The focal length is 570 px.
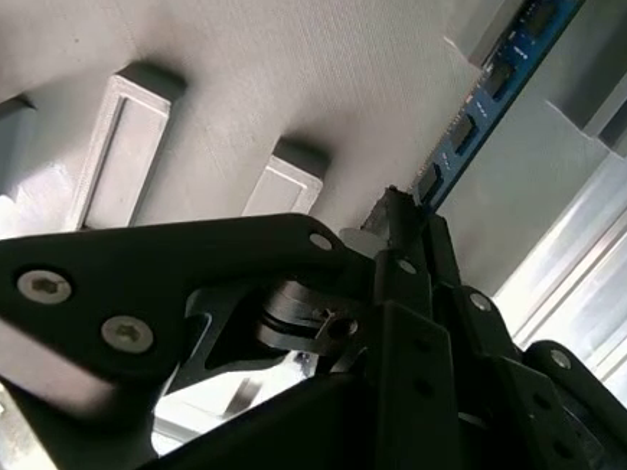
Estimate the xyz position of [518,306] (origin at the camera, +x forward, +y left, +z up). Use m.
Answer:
(0.203, -0.075, -0.026)

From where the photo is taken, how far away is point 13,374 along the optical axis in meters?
0.075

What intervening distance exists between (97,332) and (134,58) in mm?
116

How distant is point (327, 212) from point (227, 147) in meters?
0.037

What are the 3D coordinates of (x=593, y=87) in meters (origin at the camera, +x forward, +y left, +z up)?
(0.148, -0.074, 0.039)

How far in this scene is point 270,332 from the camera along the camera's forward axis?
0.113m

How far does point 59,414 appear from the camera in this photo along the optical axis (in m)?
0.074

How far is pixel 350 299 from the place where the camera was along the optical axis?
0.378 ft

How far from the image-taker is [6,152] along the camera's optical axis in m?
0.182

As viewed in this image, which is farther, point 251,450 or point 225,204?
point 225,204

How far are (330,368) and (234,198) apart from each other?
0.090m

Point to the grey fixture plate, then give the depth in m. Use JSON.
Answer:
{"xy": [267, 45], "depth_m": 0.164}

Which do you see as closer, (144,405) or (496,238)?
(144,405)

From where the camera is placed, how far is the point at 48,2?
166 millimetres

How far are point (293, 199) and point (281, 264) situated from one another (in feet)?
0.230

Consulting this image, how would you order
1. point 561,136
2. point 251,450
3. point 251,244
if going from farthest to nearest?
point 561,136
point 251,244
point 251,450

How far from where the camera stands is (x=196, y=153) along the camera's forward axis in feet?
0.597

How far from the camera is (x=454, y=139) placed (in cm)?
15.4
